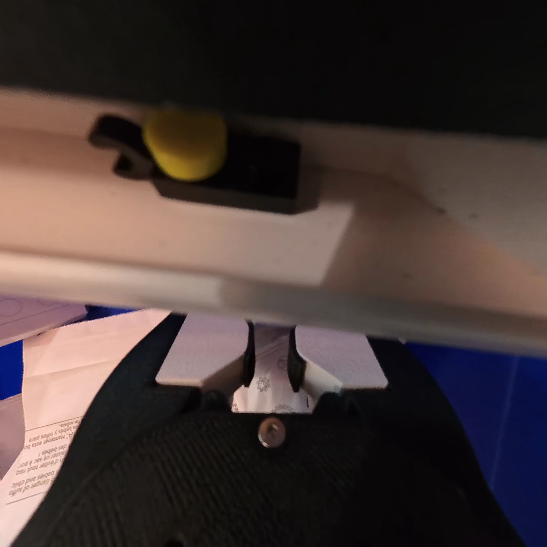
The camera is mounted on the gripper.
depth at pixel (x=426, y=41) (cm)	1.5
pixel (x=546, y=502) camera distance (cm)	7.7
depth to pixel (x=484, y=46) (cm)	1.7
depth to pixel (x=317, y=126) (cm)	3.5
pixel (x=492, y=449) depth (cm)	9.3
